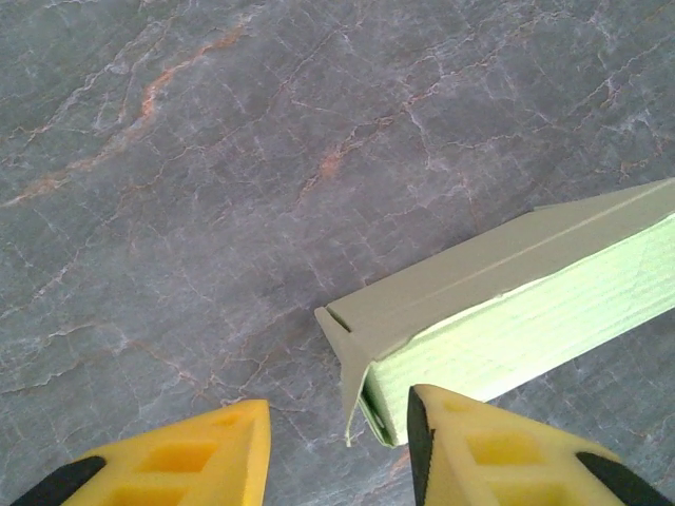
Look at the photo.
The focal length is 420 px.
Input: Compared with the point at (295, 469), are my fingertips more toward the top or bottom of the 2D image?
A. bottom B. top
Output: B. top
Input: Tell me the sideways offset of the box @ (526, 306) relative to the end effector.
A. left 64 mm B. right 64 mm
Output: B. right 64 mm
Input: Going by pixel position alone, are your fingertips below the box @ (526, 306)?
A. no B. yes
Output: B. yes
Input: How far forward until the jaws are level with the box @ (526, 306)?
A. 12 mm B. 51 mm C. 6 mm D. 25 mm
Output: B. 51 mm
